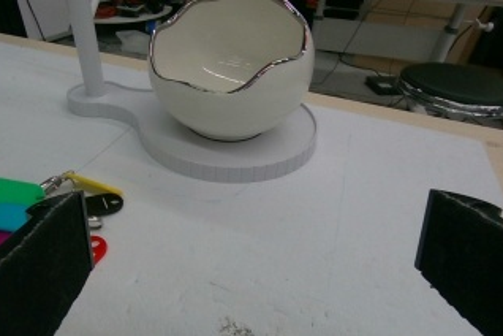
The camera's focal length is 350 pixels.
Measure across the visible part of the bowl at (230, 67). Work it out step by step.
Actual span: about 12.1 cm
Edges: (149, 70), (310, 70)
Span in the image = 310 - 149 = 161 px
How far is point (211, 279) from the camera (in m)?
0.201
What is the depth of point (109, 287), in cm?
19.4
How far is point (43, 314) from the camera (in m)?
0.070
